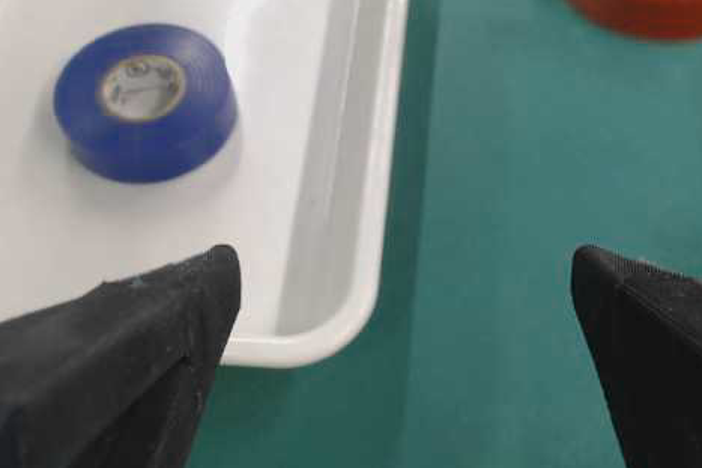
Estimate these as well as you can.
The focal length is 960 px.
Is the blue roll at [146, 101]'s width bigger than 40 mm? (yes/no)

Yes

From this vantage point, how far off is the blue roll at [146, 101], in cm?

41.9 cm

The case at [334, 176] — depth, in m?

0.409 m

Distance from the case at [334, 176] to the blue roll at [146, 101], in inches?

3.6 in

